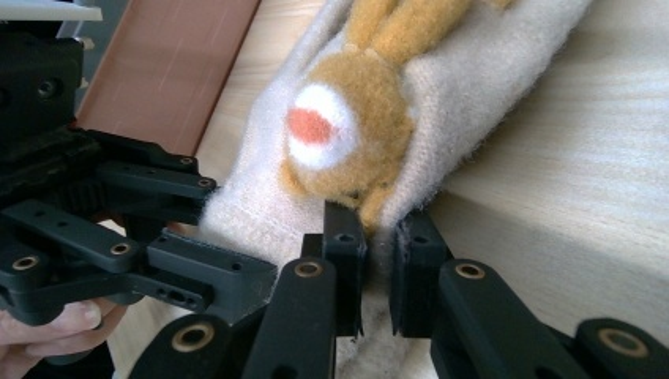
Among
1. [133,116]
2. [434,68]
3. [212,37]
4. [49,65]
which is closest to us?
[434,68]

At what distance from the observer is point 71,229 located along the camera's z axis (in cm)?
11.0

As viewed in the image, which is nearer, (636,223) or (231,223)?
(636,223)

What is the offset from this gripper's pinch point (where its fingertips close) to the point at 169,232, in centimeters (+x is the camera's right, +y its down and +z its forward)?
(-6.4, 0.8, 0.3)

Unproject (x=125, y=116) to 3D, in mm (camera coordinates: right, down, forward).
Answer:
(-129, -45, 210)

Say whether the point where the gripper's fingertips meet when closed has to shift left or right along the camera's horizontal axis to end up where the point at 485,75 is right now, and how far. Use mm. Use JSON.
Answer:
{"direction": "right", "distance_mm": 26}

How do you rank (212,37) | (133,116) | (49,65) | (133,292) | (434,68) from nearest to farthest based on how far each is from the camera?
(434,68) → (133,292) → (49,65) → (133,116) → (212,37)

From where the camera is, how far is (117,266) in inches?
4.04

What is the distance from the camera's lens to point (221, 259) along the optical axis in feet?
0.354

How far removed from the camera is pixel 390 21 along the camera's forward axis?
0.253ft

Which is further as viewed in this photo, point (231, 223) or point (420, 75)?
point (231, 223)

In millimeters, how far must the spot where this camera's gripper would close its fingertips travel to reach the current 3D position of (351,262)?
43

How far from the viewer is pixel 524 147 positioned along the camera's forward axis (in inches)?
4.01

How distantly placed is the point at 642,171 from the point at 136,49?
0.244 metres

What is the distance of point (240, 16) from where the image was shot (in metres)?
0.253

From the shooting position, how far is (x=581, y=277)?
0.274 feet

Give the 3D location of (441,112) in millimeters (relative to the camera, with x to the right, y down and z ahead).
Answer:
(25, -18, 80)

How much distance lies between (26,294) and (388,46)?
0.119 meters

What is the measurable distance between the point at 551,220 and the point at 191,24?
0.776 ft

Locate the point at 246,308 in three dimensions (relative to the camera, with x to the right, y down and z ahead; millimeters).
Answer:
(-27, 37, 105)

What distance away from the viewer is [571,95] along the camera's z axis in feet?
0.321

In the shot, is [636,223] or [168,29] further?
[168,29]

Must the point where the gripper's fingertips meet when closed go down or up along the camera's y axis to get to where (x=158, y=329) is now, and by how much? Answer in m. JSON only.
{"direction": "down", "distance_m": 0.081}

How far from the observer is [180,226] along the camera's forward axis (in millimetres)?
163

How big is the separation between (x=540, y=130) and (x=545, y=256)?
0.122ft

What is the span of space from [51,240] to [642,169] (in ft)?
0.559
